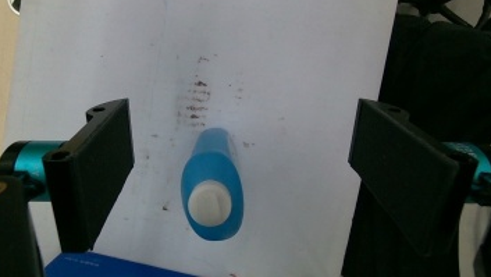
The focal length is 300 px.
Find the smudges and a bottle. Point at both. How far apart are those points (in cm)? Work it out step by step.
Smudges: pixel (199, 100), depth ≈ 41.6 cm
Bottle: pixel (213, 184), depth ≈ 23.0 cm
Gap in the image plane ≈ 7.2 cm
Depth gap = 41.6 − 23.0 = 18.6 cm
Distance = √(gap in the image plane² + depth gap²) = √(7.2² + 18.6²) = 19.9 cm
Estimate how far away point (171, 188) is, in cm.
42.3
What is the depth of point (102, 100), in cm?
42.2
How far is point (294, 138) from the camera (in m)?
0.413
